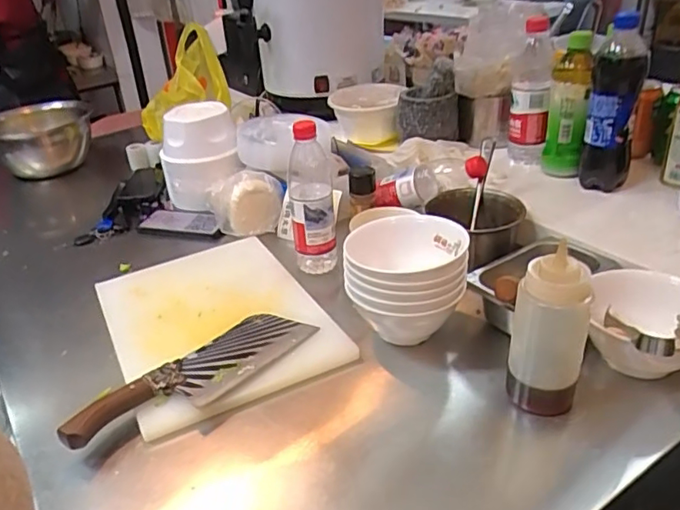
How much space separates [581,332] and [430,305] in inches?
6.13

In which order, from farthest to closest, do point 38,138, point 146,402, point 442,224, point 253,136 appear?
point 38,138 > point 253,136 > point 442,224 > point 146,402

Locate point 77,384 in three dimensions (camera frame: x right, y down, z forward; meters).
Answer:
(-0.327, 0.161, 0.694)

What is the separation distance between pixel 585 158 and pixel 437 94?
0.951 feet

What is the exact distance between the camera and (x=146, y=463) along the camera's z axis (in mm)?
581

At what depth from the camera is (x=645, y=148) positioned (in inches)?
41.94

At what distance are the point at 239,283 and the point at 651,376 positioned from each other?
538mm

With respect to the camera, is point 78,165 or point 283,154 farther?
point 78,165

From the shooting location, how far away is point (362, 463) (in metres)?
0.562

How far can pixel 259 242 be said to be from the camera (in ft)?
3.142

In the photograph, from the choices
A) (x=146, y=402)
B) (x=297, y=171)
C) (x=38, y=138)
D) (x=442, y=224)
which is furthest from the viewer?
(x=38, y=138)

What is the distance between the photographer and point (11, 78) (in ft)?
7.007

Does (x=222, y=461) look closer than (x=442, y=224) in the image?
Yes

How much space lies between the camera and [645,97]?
1.026 m

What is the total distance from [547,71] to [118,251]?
0.841 meters

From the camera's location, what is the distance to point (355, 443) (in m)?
0.586

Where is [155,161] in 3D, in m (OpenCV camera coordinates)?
(-0.422, -0.214, 1.296)

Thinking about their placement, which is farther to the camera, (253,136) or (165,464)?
(253,136)

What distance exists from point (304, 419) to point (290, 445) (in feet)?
0.122

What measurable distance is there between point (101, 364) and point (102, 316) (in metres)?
0.107

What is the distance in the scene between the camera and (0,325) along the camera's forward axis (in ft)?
2.652

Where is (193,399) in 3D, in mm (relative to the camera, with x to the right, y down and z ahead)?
(-161, 158, 620)

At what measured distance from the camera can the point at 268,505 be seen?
530 mm
